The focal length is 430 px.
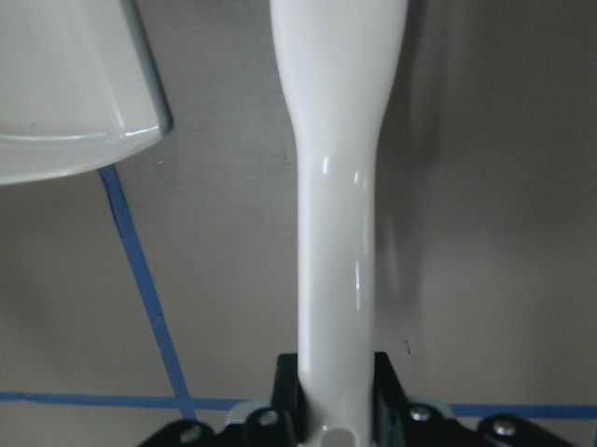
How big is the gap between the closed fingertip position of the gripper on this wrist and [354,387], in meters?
0.03

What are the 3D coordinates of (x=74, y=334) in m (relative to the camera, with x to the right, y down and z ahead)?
(-0.138, 0.069, 0.259)

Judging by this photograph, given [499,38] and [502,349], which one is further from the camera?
[502,349]

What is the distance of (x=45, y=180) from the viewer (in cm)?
21.6

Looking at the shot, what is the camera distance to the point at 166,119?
194 millimetres

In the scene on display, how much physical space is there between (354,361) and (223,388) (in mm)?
151

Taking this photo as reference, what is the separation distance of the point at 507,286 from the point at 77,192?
215mm

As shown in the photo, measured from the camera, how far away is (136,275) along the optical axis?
0.23m

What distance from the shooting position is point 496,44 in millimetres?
163

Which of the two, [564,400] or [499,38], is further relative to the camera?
[564,400]

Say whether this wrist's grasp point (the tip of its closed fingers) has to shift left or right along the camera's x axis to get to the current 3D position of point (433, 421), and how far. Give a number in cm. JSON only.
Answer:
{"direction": "right", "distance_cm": 2.2}

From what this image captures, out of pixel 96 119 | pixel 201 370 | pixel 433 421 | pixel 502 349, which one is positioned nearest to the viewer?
pixel 433 421

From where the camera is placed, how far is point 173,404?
0.886ft

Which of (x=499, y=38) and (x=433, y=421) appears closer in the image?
(x=433, y=421)

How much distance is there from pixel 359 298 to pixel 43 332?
0.730 ft

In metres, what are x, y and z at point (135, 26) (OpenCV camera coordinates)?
(-0.070, -0.081, 0.180)

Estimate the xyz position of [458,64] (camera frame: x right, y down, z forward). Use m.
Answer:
(0.060, -0.061, 0.168)

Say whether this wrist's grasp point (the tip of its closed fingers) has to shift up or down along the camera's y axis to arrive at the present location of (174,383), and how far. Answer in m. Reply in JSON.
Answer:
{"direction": "down", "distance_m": 0.039}

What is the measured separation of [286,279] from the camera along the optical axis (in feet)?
0.72

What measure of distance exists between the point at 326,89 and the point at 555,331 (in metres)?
0.17

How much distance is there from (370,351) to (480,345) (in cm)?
10.9

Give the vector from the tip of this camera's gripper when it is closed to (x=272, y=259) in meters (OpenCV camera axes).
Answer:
(-0.026, -0.041, 0.056)

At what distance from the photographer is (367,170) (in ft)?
0.44

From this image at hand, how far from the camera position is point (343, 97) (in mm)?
129

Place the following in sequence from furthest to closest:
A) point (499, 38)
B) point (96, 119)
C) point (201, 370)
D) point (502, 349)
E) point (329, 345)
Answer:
point (201, 370) → point (502, 349) → point (96, 119) → point (499, 38) → point (329, 345)

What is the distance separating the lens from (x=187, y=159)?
0.660ft

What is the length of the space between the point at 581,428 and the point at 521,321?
79 millimetres
